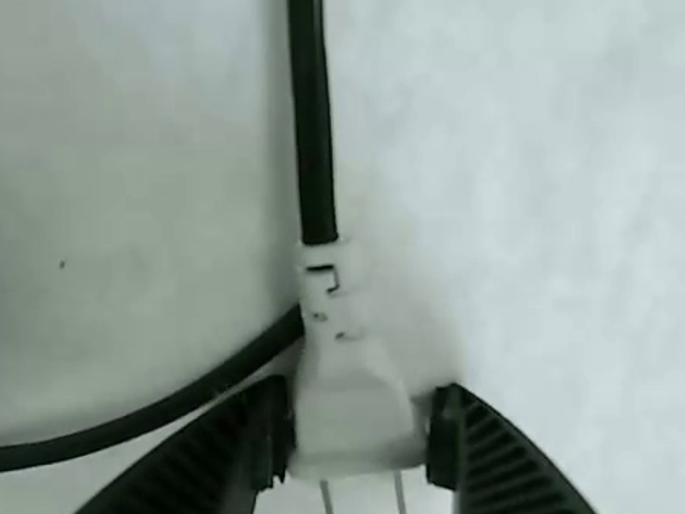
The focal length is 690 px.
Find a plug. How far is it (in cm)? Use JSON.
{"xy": [354, 408], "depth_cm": 11.3}
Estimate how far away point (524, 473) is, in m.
0.10
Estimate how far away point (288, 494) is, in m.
0.13
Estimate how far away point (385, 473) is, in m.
0.13
